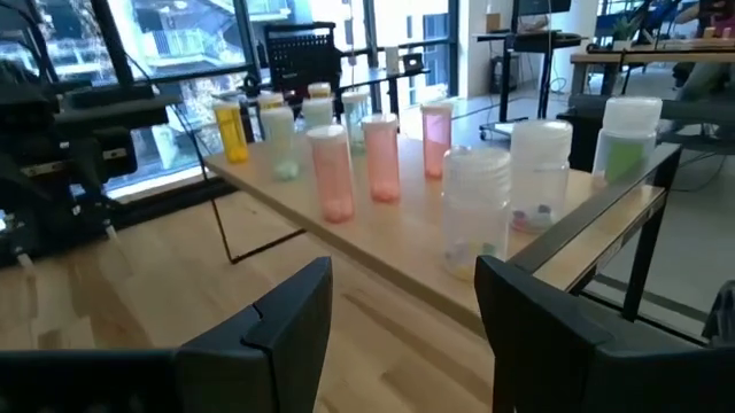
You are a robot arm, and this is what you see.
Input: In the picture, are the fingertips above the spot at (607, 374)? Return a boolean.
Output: True.
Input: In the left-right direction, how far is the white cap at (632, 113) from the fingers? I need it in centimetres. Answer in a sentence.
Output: Taken left-right from the claw, the white cap at (632, 113) is located 15.9 centimetres right.
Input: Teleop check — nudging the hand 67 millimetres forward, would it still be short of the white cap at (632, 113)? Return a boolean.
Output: true
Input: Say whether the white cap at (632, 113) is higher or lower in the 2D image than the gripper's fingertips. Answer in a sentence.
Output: In the 2D image, the white cap at (632, 113) appears higher than the gripper's fingertips.
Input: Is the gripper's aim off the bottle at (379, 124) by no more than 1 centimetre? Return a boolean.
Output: false
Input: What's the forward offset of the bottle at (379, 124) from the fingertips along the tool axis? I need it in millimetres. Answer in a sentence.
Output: Counting only the direction the gripper points, the bottle at (379, 124) is ahead of the jaw tips by 160 millimetres.
